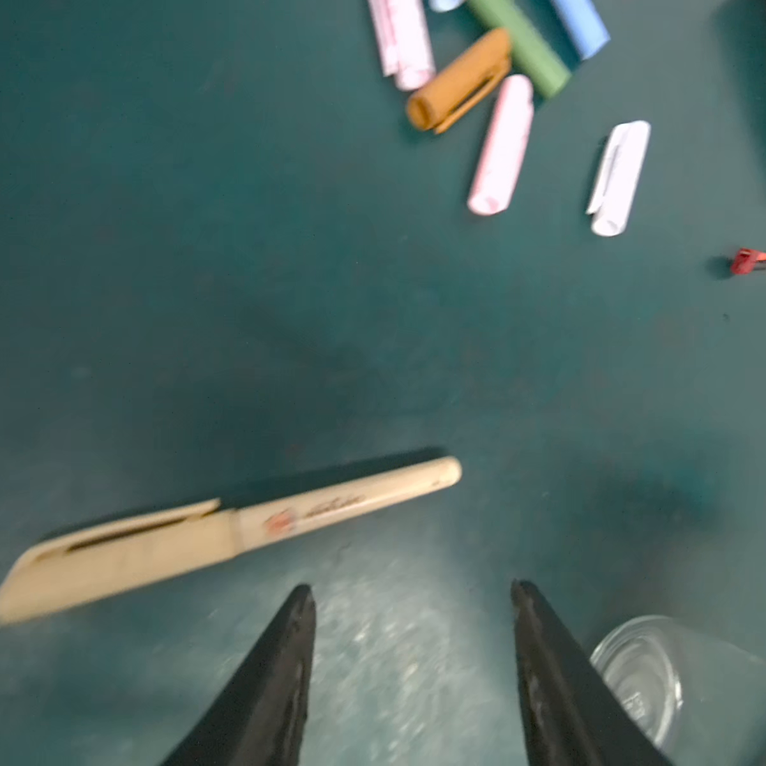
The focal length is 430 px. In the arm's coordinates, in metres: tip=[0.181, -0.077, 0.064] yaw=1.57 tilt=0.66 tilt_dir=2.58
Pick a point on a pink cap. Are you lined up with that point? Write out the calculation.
Pink cap: pixel (501, 161)
Where the gripper would land if it went straight down: (336, 536)
Error right in the picture ≈ 0.066 m
Error up in the picture ≈ 0.138 m
Picture right, in the arm's axes = (cos(yaw), sin(yaw)) = (cos(1.57), sin(1.57)) = (0.001, 1.000)
Picture up, in the arm's axes = (-sin(yaw), cos(yaw)) = (-1.000, 0.001)
Move = error right · picture right + error up · picture up = 0.066 · (0.001, 1.000) + 0.138 · (-1.000, 0.001) = (-0.138, 0.066) m
Goal = tip + move = (0.181, -0.077) + (-0.138, 0.066) = (0.043, -0.011) m
Length of the move = √((-0.138)² + 0.066²) = 0.153 m
Lined up (within 0.02 m)? 0.153 ≥ 0.02, so no
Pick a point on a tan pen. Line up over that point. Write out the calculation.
Tan pen: pixel (80, 567)
Where the gripper would land if it went straight down: (336, 536)
Error right in the picture ≈ -0.072 m
Error up in the picture ≈ 0.003 m
Picture right, in the arm's axes = (cos(yaw), sin(yaw)) = (cos(1.57), sin(1.57)) = (0.001, 1.000)
Picture up, in the arm's axes = (-sin(yaw), cos(yaw)) = (-1.000, 0.001)
Move = error right · picture right + error up · picture up = -0.072 · (0.001, 1.000) + 0.003 · (-1.000, 0.001) = (-0.003, -0.072) m
Goal = tip + move = (0.181, -0.077) + (-0.003, -0.072) = (0.178, -0.149) m
Length of the move = √((-0.003)² + (-0.072)²) = 0.072 m
Lined up to begin with (within 0.02 m)? 0.072 ≥ 0.02, so no
